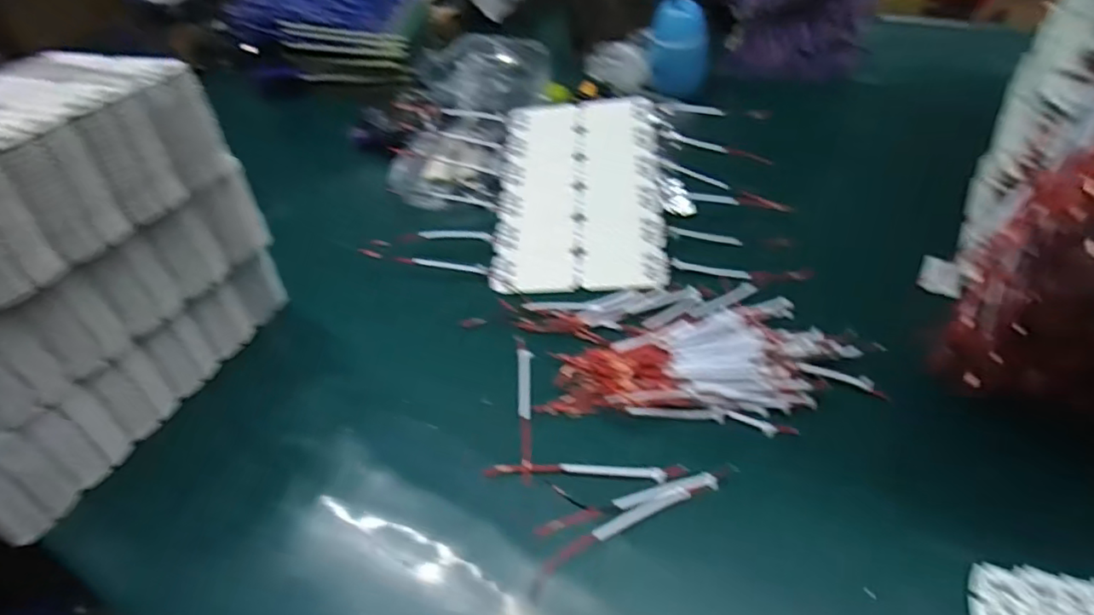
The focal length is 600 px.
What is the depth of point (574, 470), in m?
0.456
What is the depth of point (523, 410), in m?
0.510
